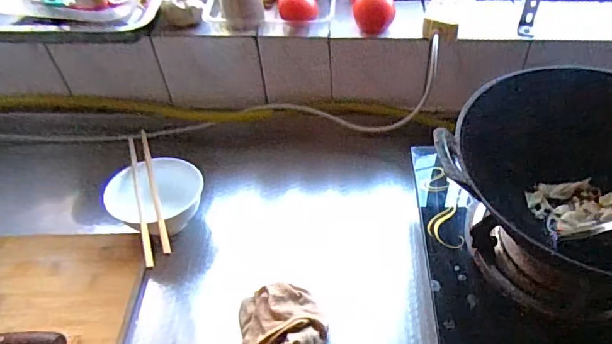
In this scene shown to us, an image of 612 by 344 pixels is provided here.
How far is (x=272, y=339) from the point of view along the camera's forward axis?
0.518 metres

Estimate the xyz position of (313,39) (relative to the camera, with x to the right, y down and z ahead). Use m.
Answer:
(0.017, -0.193, 0.726)

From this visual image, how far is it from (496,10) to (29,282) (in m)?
0.732

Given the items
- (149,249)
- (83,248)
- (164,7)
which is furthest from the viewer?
(164,7)

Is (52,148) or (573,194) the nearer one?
(573,194)

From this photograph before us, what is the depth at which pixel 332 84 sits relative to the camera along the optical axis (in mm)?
759

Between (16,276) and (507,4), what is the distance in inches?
30.38

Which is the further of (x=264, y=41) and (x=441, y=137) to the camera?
(x=264, y=41)

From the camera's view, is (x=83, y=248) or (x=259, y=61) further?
(x=259, y=61)

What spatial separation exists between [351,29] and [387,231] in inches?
17.89

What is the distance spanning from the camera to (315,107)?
788 millimetres

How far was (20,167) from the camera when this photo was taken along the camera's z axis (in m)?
0.918

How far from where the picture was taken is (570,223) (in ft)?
1.534

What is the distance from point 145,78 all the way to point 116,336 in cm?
39.4

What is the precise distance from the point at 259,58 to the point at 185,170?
20.8 cm

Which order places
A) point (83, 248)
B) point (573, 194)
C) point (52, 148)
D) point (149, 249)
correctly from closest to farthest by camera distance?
1. point (573, 194)
2. point (149, 249)
3. point (83, 248)
4. point (52, 148)

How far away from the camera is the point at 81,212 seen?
3.188ft

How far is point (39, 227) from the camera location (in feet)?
3.092

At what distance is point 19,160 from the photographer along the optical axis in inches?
36.04

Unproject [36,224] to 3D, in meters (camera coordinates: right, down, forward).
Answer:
(-0.476, 0.100, 0.941)

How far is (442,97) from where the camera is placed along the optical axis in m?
0.712

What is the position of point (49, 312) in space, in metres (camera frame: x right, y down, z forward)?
(-0.285, 0.161, 0.579)

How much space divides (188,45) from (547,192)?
0.539 metres
